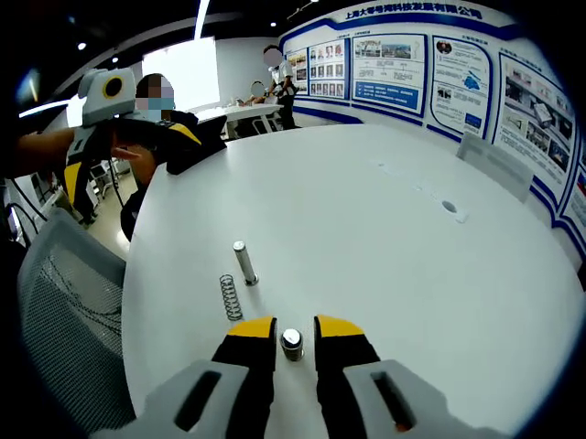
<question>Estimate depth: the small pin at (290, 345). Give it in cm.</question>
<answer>Somewhere near 10.6cm.</answer>
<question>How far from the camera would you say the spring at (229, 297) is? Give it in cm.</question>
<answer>Around 18.7cm.</answer>
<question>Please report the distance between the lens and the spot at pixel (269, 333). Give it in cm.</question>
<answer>8.6cm.</answer>
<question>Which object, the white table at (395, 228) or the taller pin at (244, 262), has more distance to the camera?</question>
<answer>The white table is more distant.</answer>
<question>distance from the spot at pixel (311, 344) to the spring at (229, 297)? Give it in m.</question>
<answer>0.097m or so.</answer>
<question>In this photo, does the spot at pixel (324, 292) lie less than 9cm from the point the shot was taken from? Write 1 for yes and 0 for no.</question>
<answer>0</answer>
